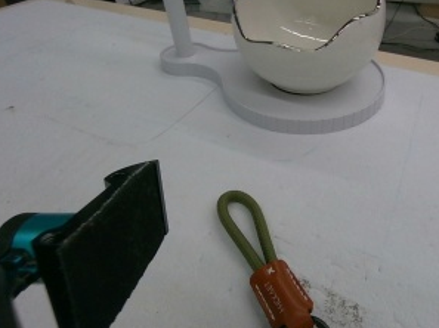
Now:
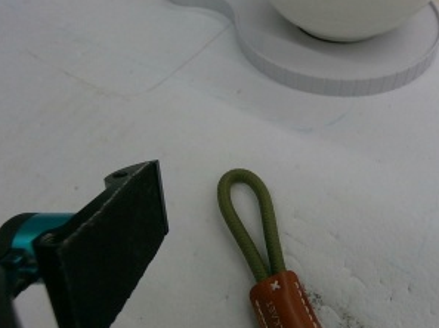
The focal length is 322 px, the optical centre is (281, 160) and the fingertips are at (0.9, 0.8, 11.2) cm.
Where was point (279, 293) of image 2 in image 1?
[274, 275]
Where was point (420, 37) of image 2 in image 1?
[368, 87]
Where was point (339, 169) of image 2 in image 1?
[314, 186]
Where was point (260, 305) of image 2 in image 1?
[260, 287]
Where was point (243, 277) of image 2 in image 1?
[243, 272]
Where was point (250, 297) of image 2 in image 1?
[250, 283]
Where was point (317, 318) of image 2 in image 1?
[306, 293]
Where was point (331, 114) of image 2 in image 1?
[305, 147]
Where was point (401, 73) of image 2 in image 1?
[357, 112]
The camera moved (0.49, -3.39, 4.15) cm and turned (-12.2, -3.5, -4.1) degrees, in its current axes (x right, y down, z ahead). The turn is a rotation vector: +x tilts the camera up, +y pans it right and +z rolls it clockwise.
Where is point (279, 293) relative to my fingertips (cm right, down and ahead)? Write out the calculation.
Match in image 1: (274, 275)
Lens distortion: small
Corrected for the turn = (274, 275) rotated by (12.2, 3.5, 4.1) degrees = (288, 202)
Shift in y = 202 − 293 = -91 px
Pixels from centre = 202 − 160 = 42 px
Depth = (focal length × move down − pixels from centre × move ahead) / shift = (322 × (-3.39) − 42 × 4.15) / (-91) = (-1091.58 − 174.3) / (-91) = -1265.88 / (-91) = 13.9 cm
Right of the camera = (x − centre x) × depth / focal length = (279 − 281) × 13.9 / 322 = -0.1 cm
Down from the camera = (y − centre y) × depth / focal length = (293 − 160) × 13.9 / 322 = 5.7 cm
From the fingertips = (right, down, depth) − fingertips = (-0.1, 5.7, 13.9) − (0.9, 0.8, 11.2) = (-1.0, 4.9, 2.7) cm
Would the fingertips close on that exact spot? no
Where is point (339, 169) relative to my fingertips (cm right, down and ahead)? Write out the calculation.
Match in image 1: (314, 186)
Lens distortion: small
Corrected for the turn = (314, 186) rotated by (12.2, 3.5, 4.1) degrees = (335, 120)
Shift in y = 120 − 169 = -49 px
Pixels from centre = 120 − 160 = -40 px
Depth = (focal length × move down − pixels from centre × move ahead) / shift = (322 × (-3.39) − (-40) × 4.15) / (-49) = (-1091.58 − (-166)) / (-49) = -925.58 / (-49) = 18.9 cm
Right of the camera = (x − centre x) × depth / focal length = (339 − 281) × 18.9 / 322 = 3.4 cm
Down from the camera = (y − centre y) × depth / focal length = (169 − 160) × 18.9 / 322 = 0.5 cm
From the fingertips = (right, down, depth) − fingertips = (3.4, 0.5, 18.9) − (0.9, 0.8, 11.2) = (2.5, -0.3, 7.7) cm
Would the fingertips close on that exact spot? no
